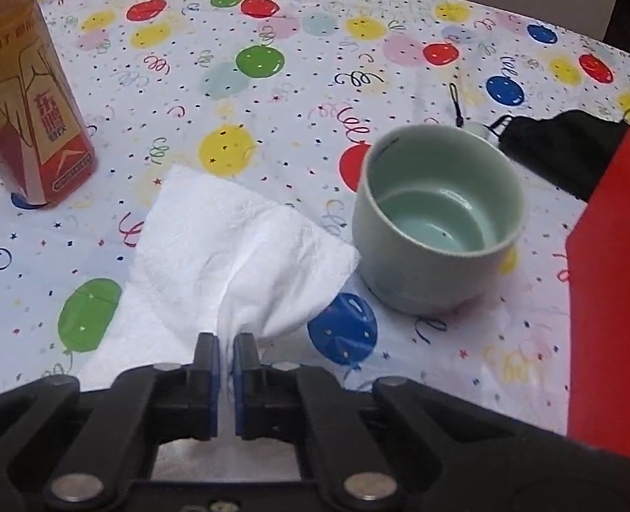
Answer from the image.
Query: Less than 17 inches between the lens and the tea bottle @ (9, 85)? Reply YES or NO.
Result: YES.
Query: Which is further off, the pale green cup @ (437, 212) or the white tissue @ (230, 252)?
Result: Given the pale green cup @ (437, 212) and the white tissue @ (230, 252), the farther one from the lens is the pale green cup.
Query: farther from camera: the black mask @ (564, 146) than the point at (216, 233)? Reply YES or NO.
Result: YES.
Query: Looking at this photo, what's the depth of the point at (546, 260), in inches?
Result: Seen from the camera, the point at (546, 260) lies at a depth of 11.7 inches.
